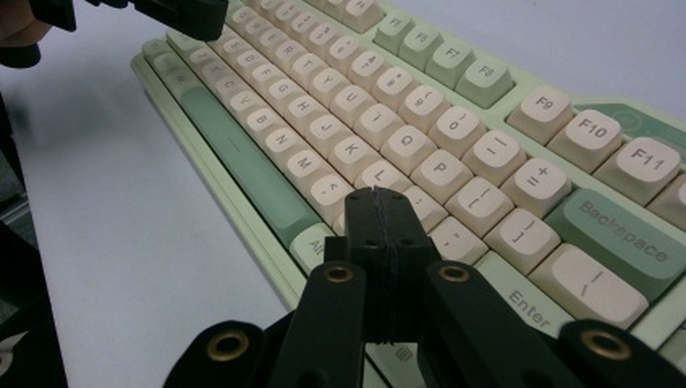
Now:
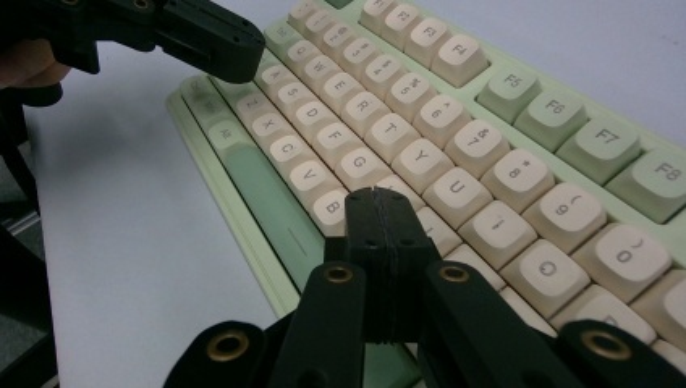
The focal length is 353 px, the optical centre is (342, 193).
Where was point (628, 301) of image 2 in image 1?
[457, 155]
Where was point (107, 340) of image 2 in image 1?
[84, 245]
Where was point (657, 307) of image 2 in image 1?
[470, 153]
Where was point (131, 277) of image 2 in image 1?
[104, 199]
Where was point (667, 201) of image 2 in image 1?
[485, 90]
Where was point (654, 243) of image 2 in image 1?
[472, 114]
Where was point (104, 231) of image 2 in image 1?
[79, 170]
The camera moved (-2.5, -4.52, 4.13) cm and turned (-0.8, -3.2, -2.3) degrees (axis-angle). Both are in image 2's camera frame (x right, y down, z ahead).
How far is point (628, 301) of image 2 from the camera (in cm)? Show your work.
In image 1: (457, 155)
Lens distortion: small
With the camera's turn undone = (457, 155) rotated by (0.8, 3.2, 2.3) degrees = (481, 154)
Disparity in x = 481 - 628 = -147 px
Pixels from centre = 481 - 342 = 139 px
Depth = (focal length * move right - pixels from centre * move ahead) / disparity = (353 * (-2.5) - 139 * 4.13) / (-147) = (-882.5 - 574.07) / (-147) = -1456.57 / (-147) = 9.9 cm
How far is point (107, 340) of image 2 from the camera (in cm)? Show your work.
In image 1: (84, 245)
Lens distortion: small
With the camera's turn undone = (84, 245) rotated by (0.8, 3.2, 2.3) degrees = (112, 229)
Disparity in y = 229 - 340 = -111 px
Pixels from centre = 229 - 193 = 36 px
Depth = (focal length * move down - pixels from centre * move ahead) / disparity = (353 * (-4.52) - 36 * 4.13) / (-111) = (-1595.56 - 148.68) / (-111) = -1744.24 / (-111) = 15.7 cm
